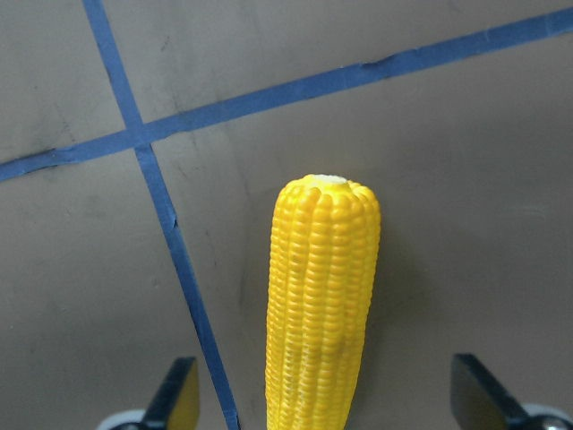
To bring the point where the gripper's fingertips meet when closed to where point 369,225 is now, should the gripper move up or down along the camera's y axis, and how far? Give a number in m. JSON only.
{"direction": "up", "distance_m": 0.054}

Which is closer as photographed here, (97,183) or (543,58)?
(543,58)

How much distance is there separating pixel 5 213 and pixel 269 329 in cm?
17.4

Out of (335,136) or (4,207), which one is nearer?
(335,136)

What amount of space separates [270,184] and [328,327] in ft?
0.26

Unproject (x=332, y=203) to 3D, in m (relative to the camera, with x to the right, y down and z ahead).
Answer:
(0.017, -0.004, 0.172)

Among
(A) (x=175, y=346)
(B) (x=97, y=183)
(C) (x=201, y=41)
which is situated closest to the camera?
(C) (x=201, y=41)

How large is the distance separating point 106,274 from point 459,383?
198 mm

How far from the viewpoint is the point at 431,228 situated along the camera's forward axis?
0.21 m

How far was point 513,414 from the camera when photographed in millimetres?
110

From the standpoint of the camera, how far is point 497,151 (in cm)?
19.6

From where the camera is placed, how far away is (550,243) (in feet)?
0.67

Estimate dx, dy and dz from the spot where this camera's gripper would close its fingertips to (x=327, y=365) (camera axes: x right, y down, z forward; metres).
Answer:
(0.005, 0.011, 0.029)

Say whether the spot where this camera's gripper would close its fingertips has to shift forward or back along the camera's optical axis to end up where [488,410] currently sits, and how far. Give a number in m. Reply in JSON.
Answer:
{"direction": "back", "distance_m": 0.043}

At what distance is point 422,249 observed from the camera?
213 millimetres

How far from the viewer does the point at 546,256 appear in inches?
8.06

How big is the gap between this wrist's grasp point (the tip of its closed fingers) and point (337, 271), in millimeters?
38

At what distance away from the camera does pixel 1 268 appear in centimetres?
25.6

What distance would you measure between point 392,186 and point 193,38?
12.2cm

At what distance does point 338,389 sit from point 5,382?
23.5cm

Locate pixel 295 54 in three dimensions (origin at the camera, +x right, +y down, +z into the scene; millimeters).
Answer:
(2, -77, 198)

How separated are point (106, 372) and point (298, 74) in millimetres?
218

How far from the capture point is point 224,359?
0.25 metres

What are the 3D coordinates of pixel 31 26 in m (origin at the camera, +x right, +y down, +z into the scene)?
(-0.134, -0.098, 0.214)

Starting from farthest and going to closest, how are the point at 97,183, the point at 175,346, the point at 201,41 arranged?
1. the point at 175,346
2. the point at 97,183
3. the point at 201,41

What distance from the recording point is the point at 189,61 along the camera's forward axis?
0.21m

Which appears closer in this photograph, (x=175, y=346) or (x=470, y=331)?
(x=470, y=331)
